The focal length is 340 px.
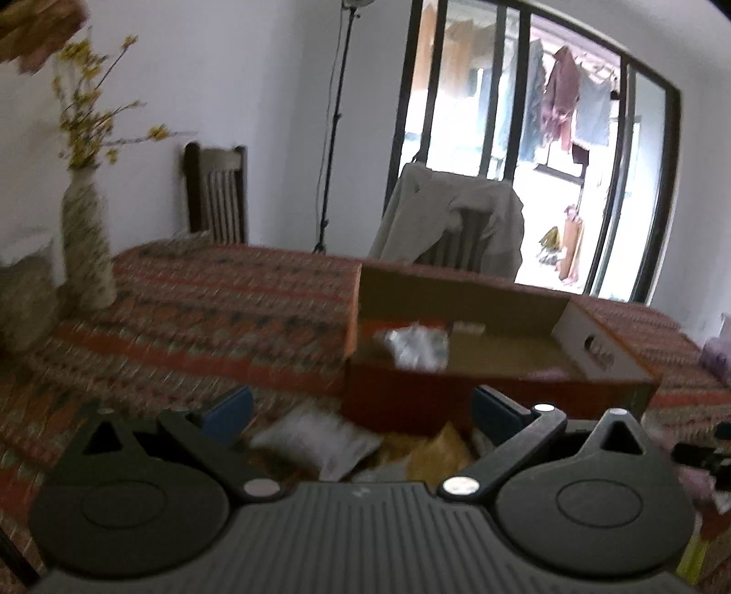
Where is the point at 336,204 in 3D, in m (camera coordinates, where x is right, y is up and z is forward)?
(-0.152, 0.565, 1.882)

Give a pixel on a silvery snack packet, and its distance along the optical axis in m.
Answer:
(416,347), 0.322 m

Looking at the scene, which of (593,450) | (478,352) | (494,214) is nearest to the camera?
(593,450)

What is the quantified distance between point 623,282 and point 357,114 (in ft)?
8.230

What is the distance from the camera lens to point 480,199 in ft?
3.870

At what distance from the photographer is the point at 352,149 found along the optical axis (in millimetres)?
1798

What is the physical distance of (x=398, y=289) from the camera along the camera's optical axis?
0.455 meters

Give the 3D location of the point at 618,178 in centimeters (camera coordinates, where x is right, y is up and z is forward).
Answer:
(186.9, 92.1, 186.4)

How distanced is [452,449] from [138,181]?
736mm

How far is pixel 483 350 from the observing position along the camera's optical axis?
1.391 ft

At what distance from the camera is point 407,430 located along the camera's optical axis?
26.0cm

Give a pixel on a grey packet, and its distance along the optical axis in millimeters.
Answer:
[315,439], 215 millimeters

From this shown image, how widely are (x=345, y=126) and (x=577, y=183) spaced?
322.4cm

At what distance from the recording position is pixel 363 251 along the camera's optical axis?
199.6 centimetres

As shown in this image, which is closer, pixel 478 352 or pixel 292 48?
pixel 478 352

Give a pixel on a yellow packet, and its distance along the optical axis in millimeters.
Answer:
[439, 453], 207 millimeters

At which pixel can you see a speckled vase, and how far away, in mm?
[87,247], 325 mm

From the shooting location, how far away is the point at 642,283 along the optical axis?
216.7 cm

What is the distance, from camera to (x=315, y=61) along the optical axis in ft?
5.138

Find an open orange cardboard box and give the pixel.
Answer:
[599, 352]

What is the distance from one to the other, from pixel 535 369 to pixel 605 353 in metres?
0.099

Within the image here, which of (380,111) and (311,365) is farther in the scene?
(380,111)

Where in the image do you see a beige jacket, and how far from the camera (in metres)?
(452, 215), 1.210 metres
